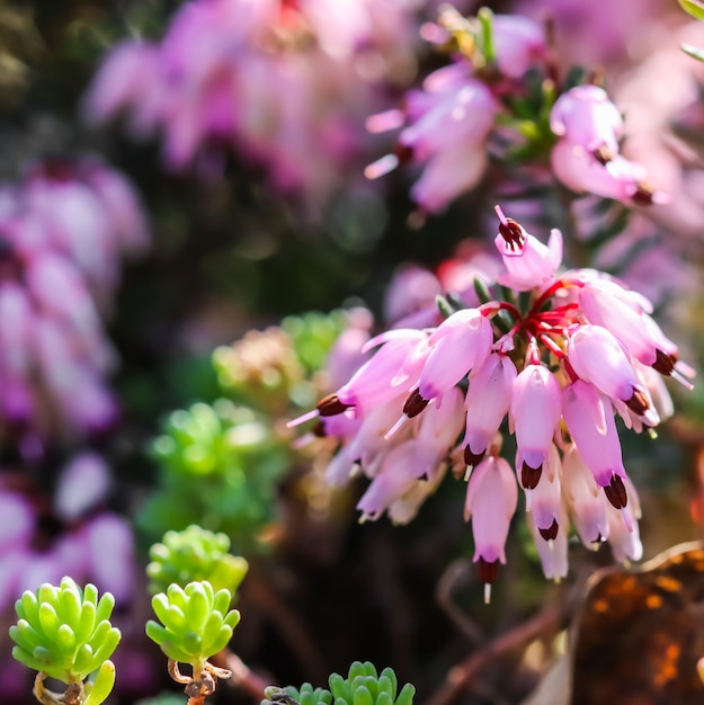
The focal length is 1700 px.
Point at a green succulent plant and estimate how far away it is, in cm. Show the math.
Position in the image: (217, 474)
Edge pixels: (208, 528), (230, 401)
Apparent size = sqrt((230 - 208)^2 + (528 - 401)^2) = 129 px
True size: about 1.1 cm
Distance = focal length * true size / apparent size = 1700 * 1.1 / 129 = 14.5 cm
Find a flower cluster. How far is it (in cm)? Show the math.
Position in the image: (520, 381)
Edge pixels: (328, 475), (676, 347)
Apparent size = sqrt((676 - 328)^2 + (475 - 347)^2) = 371 px
True size: about 2.3 cm
Distance = focal length * true size / apparent size = 1700 * 2.3 / 371 = 10.5 cm
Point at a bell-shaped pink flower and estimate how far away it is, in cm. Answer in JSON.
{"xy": [534, 419], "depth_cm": 10.1}
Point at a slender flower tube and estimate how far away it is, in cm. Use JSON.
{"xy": [490, 511], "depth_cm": 10.9}
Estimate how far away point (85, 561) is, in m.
0.145
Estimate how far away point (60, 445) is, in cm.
16.8
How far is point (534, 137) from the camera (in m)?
0.126
